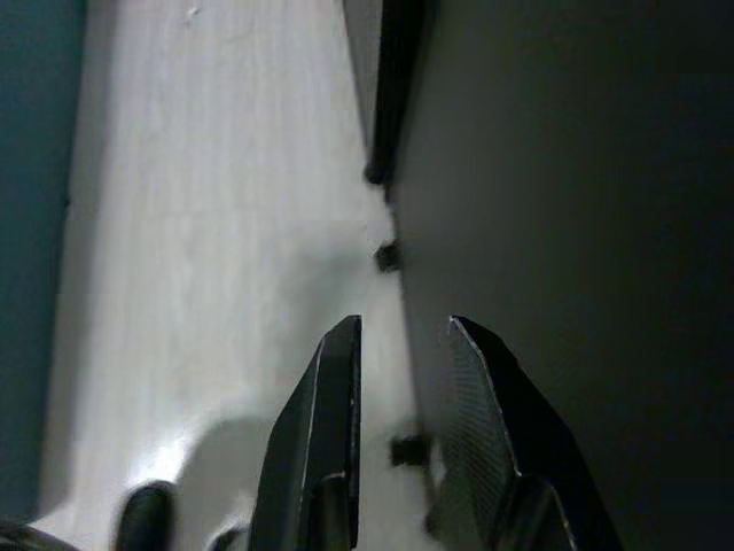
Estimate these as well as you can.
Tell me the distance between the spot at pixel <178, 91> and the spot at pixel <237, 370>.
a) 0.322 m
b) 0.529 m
b) 0.529 m
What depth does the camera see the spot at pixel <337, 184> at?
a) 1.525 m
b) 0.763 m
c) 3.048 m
b) 0.763 m
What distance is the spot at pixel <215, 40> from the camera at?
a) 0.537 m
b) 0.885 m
b) 0.885 m
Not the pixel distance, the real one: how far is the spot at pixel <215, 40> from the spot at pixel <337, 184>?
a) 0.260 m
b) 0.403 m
b) 0.403 m
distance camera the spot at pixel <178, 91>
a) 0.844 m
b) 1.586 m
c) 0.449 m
a) 0.844 m
